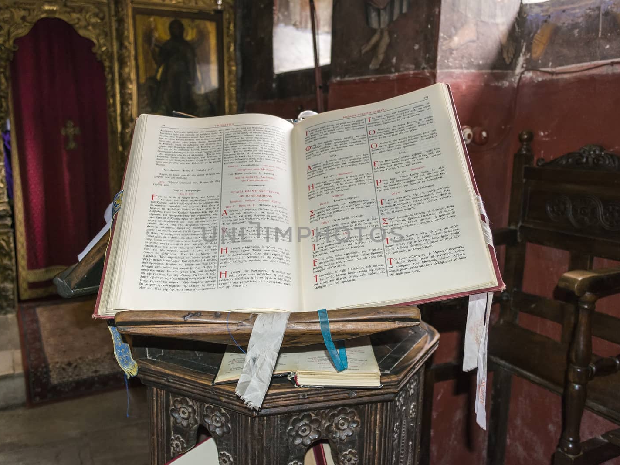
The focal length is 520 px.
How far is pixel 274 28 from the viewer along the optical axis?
10.7 feet

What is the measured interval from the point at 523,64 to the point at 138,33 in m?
2.62

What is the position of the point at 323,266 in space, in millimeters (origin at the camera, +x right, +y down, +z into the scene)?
(20, 50, 771)

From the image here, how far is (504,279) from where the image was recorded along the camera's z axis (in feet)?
6.70

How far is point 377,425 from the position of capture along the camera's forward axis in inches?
34.6

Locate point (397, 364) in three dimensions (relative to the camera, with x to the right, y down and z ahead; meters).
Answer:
(0.15, 0.22, 0.88)

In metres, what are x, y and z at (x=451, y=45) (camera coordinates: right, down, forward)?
(0.47, -0.63, 1.77)

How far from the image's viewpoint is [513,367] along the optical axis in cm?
186

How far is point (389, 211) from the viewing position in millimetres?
793

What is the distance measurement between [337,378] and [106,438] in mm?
1818

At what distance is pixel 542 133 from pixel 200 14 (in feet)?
8.73

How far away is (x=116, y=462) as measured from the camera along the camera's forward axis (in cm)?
207

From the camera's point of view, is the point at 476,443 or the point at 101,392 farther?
the point at 101,392

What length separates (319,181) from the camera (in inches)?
33.5

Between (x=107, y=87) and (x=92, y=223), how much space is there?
981mm

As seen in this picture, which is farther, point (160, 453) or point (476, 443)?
point (476, 443)

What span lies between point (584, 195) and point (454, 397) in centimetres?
91

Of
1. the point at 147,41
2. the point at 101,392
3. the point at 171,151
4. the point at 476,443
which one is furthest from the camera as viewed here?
the point at 147,41

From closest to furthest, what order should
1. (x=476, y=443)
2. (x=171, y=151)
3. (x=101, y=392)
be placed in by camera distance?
(x=171, y=151), (x=476, y=443), (x=101, y=392)

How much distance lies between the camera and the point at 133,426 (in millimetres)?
2334

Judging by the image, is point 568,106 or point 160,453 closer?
point 160,453

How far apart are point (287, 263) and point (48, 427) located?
2062 millimetres

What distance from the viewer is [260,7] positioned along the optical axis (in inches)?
135
